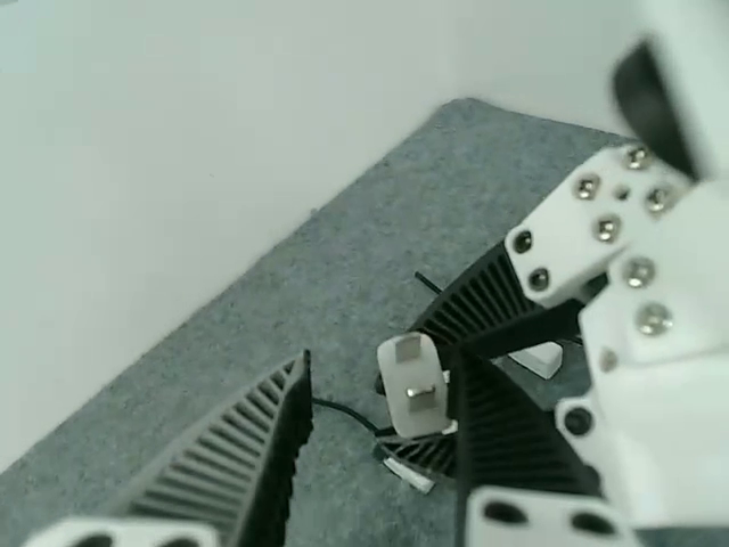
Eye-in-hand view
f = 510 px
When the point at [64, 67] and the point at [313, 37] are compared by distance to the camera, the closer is the point at [64, 67].
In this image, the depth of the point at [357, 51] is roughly 24.3in.
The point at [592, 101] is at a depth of 27.0in.
